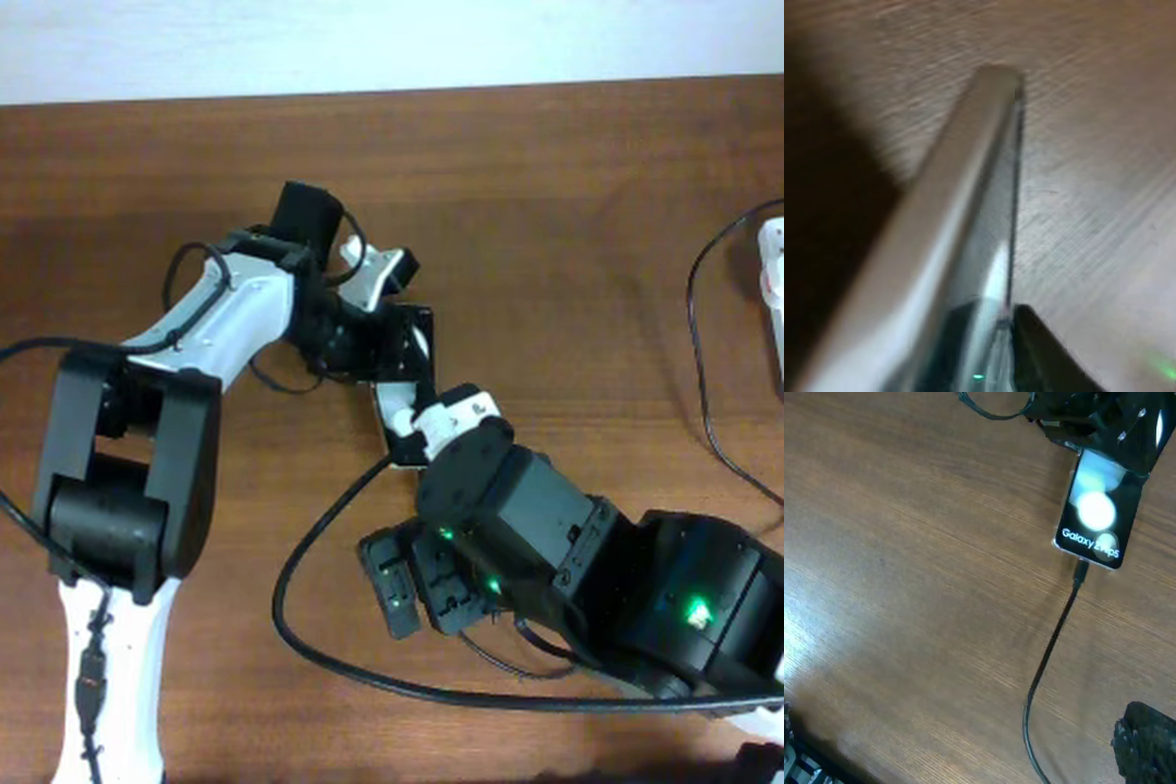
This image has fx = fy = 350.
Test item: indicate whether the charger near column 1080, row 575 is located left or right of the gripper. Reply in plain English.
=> I'm going with right.
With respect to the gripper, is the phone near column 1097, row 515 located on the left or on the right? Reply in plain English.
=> It's right for the phone near column 1097, row 515.
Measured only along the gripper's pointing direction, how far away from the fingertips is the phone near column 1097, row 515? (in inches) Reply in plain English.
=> 9.8 in along the approach axis.
